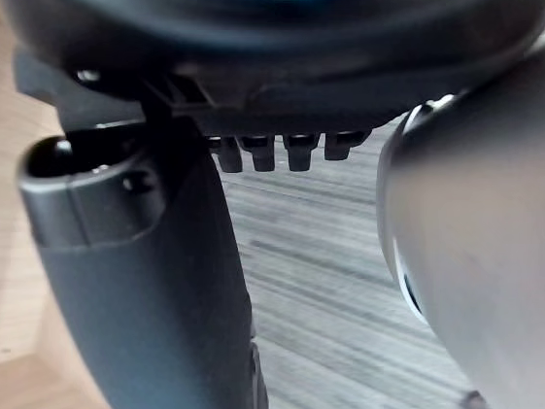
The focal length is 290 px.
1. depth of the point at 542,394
About 6.6 cm.
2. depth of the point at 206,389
About 6.4 cm.
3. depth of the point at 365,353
About 55.1 cm.
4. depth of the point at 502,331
About 7.0 cm.
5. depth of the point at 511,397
About 7.3 cm.
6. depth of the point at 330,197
About 60.6 cm.
